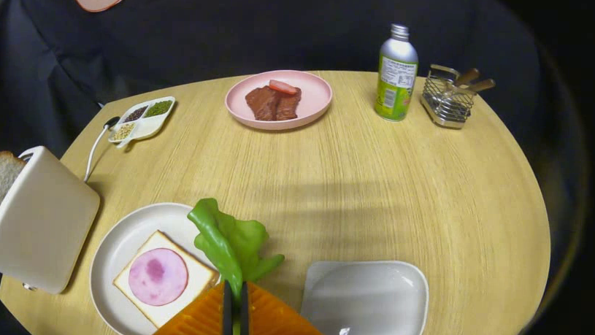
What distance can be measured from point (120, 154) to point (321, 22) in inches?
23.22

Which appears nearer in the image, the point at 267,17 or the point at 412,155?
the point at 412,155

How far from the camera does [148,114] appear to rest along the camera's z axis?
1.523 feet

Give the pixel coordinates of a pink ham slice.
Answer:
(158, 276)

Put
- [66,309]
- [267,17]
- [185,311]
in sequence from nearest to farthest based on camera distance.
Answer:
[185,311] → [66,309] → [267,17]

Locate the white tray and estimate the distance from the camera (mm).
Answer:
[366, 303], 197 mm

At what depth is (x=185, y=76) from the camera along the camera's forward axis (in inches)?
26.66

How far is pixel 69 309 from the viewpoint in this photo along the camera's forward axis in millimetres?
159

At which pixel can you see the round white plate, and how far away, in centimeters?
(114, 259), 21.7 centimeters

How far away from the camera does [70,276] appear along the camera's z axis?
189 mm

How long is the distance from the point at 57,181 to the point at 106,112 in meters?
0.485

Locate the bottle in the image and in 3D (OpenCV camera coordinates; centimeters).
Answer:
[396, 73], at (15.6, -16.0, 31.2)

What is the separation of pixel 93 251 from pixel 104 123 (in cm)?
45.7

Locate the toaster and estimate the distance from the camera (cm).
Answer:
(37, 230), 15.1 cm

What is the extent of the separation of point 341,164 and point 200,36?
1.867ft

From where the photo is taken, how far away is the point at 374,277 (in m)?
0.215

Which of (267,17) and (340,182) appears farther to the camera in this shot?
(267,17)

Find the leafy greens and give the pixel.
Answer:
(231, 244)

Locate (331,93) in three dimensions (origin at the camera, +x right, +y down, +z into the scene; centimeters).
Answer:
(6.7, -15.2, 41.0)

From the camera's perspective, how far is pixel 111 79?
69.3cm

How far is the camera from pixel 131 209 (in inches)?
11.70

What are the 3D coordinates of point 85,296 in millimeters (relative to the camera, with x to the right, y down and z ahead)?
(-280, 205, 182)

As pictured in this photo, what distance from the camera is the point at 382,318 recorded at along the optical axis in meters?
0.183
